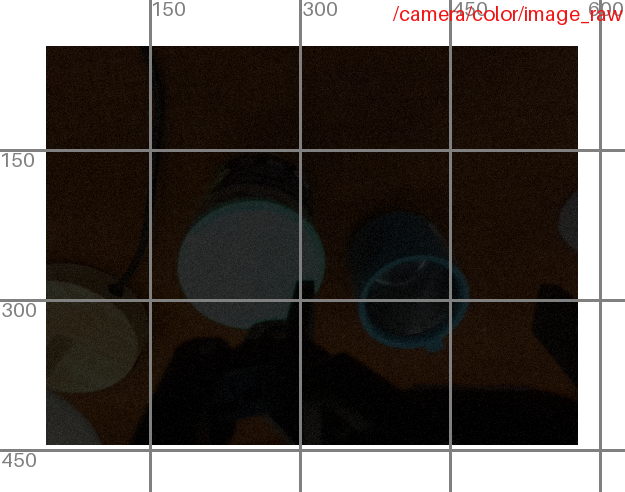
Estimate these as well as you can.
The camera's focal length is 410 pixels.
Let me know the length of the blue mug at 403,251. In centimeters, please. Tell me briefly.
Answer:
A ruler laid along the blue mug at 403,251 would read about 11.2 cm.
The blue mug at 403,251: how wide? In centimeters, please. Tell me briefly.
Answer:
Measured across, the blue mug at 403,251 comes to 7.9 cm.
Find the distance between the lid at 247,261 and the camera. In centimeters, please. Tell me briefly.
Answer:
From the lens, the lid at 247,261 is about 24.2 cm away.
